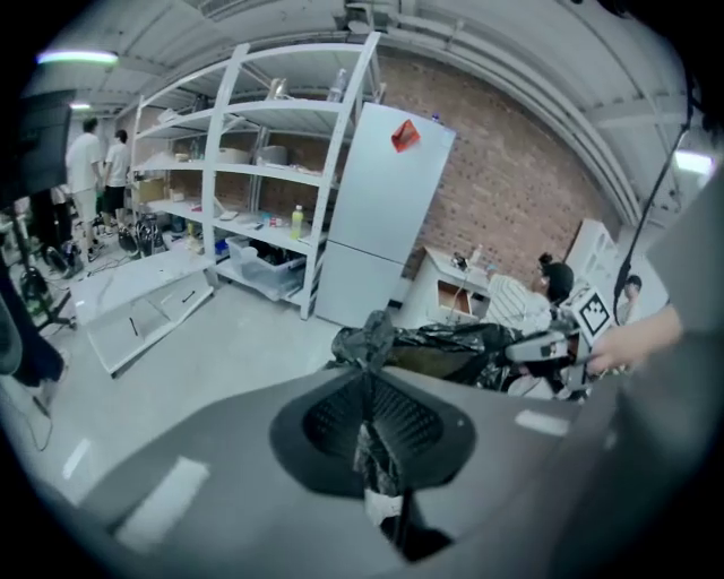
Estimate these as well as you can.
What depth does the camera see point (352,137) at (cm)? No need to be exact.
115 centimetres

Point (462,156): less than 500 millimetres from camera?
no

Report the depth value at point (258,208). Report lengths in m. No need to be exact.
1.60 metres

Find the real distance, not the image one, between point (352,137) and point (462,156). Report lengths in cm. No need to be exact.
99 centimetres

